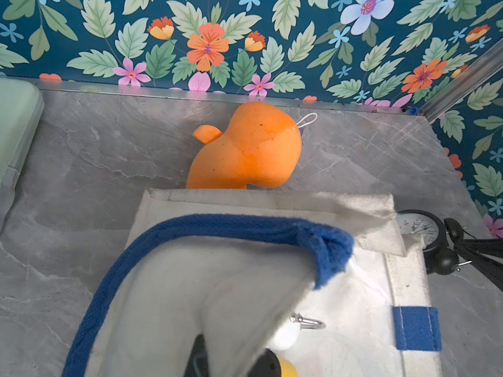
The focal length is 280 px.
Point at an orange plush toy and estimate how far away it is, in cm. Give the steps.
Pixel: (251, 155)
Opposite edges: (205, 145), (301, 145)
Apparent size = 301 - 205 = 96 px
Actual size ≈ 13.8 cm
Distance = focal length * actual size / apparent size = 280 * 13.8 / 96 = 40.2 cm
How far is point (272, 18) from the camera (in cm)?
44.1
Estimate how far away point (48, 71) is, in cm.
45.5
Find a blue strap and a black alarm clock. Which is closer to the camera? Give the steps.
Blue strap: pixel (416, 327), depth ≈ 26.6 cm
Black alarm clock: pixel (422, 223), depth ≈ 42.1 cm
Comparison: 26.6 < 42.1
Closer: blue strap
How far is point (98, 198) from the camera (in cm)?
38.6
